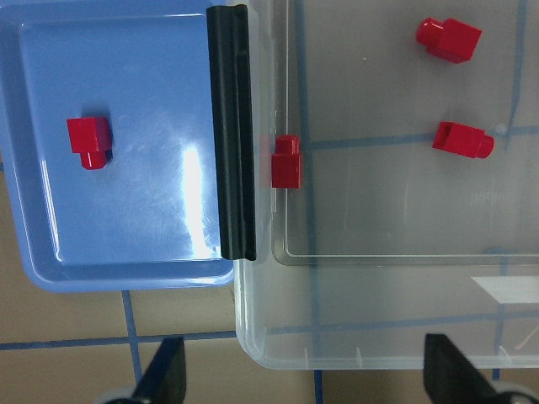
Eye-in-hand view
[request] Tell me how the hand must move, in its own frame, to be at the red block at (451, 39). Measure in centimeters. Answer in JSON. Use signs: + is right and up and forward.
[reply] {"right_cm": 17.2, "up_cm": 19.9, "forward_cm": 25.9}
